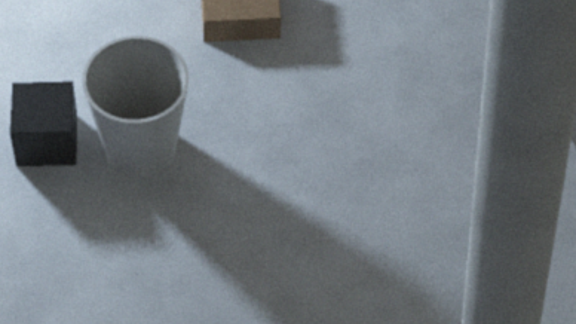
How far back from the lens is the cup at column 134, row 94? ~4.5 feet
how far the cup at column 134, row 94 from the box at column 239, row 2 ~0.5 feet
Work out how far the box at column 239, row 2 is from the camera's viewpoint. ~4.8 feet
How far is point column 480, row 309 from me, looking through this camera? ~3.1 feet
Compute the depth of point column 72, row 266 in camera coordinates. ~4.4 feet
Estimate depth: point column 86, row 76. ~4.3 feet
Given point column 165, row 116 and point column 529, row 158, return the one farther from the camera. Point column 165, row 116
Give me the depth of point column 146, row 76. ~4.5 feet
